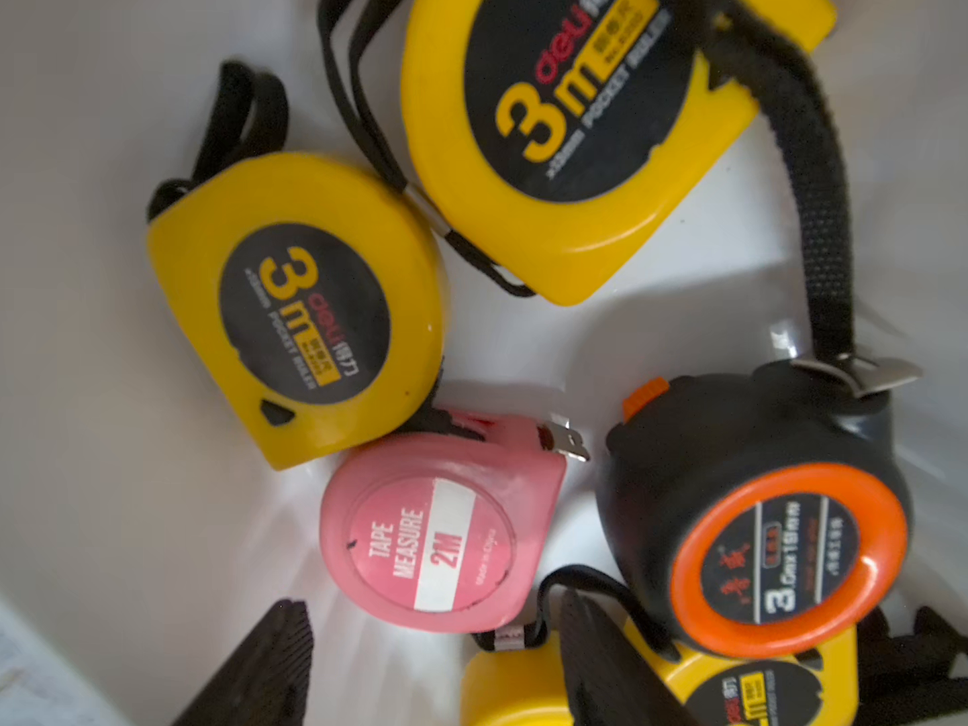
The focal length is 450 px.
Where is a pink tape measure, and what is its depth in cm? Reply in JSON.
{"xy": [437, 503], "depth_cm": 10.9}
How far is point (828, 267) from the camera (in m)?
0.08
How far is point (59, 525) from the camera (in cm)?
8.0
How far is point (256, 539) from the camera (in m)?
0.12
